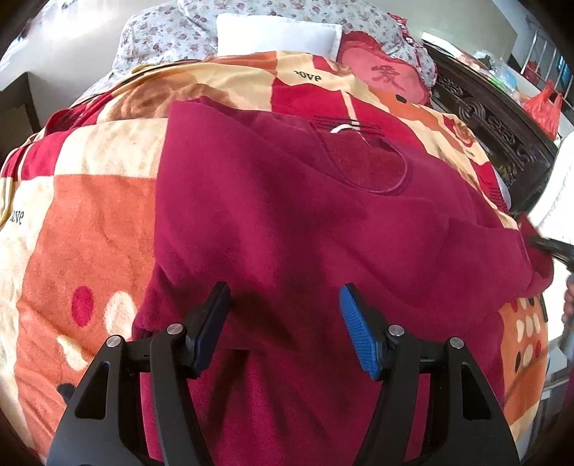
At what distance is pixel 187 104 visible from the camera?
133mm

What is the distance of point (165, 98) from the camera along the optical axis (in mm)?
218

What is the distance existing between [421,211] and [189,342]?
19.6 centimetres

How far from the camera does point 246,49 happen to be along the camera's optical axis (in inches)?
18.30

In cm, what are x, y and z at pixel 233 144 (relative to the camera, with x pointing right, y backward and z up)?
(-3.3, -13.5, 5.9)

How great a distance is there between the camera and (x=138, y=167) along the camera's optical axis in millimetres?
152

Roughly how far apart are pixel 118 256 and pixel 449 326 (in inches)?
10.79

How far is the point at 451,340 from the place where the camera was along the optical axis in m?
0.06

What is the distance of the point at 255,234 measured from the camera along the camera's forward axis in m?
0.13

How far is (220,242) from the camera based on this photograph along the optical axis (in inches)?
5.12

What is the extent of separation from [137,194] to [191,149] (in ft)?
0.21

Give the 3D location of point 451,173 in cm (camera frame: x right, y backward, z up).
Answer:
(20.5, -20.4, 7.4)

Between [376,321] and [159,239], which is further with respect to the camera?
[159,239]

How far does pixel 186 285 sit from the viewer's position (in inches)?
4.83

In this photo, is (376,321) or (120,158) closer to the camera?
(376,321)

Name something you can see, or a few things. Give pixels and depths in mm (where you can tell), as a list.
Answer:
- patchwork blanket (90,229)
- pink cushion (387,75): 553 mm
- white pillow (276,34)
- dark red sweater (287,222): 142 mm

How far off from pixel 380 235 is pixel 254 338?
117 mm

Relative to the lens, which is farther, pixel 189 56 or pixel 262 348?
pixel 189 56
